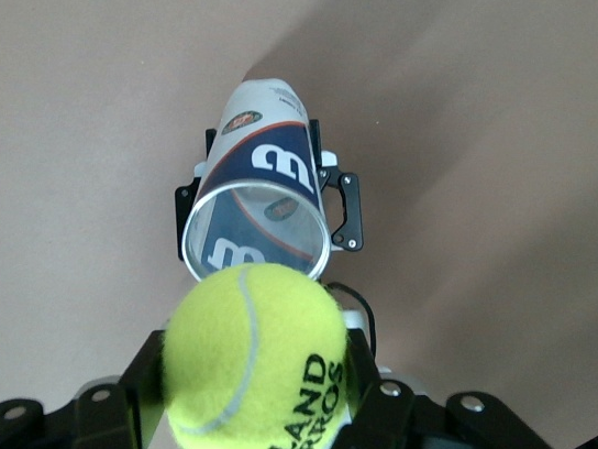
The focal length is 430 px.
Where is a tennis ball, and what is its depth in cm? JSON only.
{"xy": [254, 346], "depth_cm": 12.5}
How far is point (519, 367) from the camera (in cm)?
58.9
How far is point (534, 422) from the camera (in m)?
0.654
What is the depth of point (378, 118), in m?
0.406
